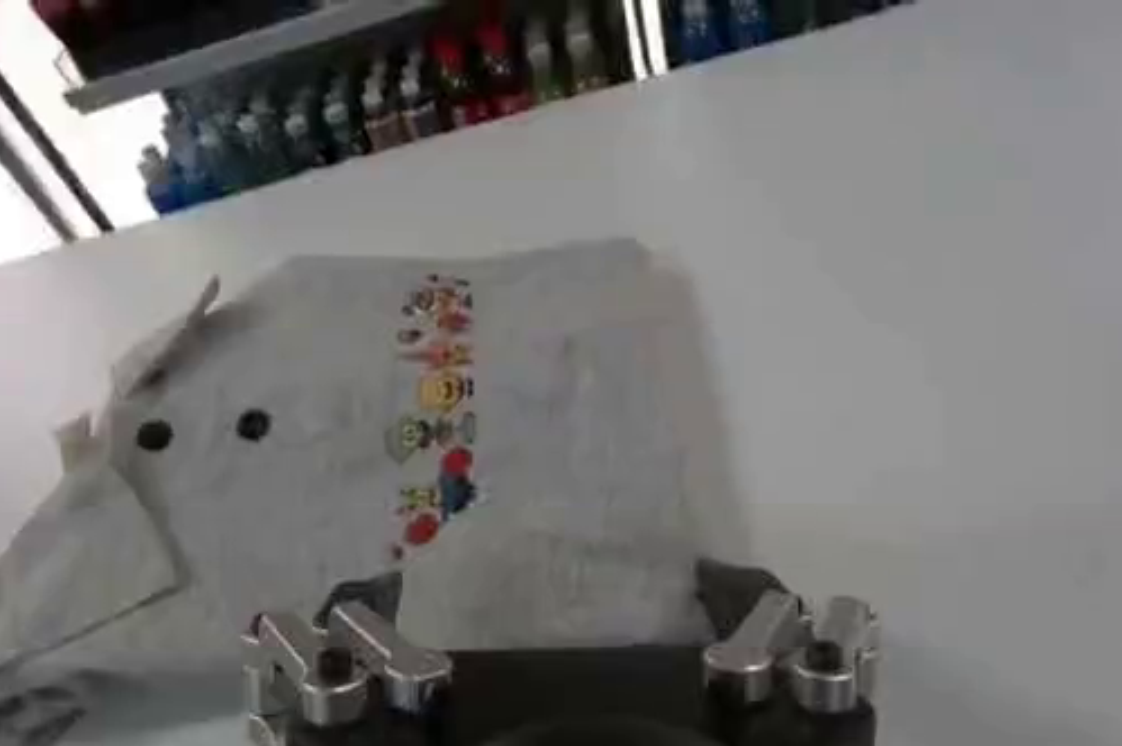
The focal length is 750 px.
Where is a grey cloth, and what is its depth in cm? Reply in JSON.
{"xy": [192, 535], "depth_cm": 26.9}
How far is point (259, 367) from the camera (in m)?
0.319
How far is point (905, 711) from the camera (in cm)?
19.9
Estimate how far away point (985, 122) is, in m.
0.373
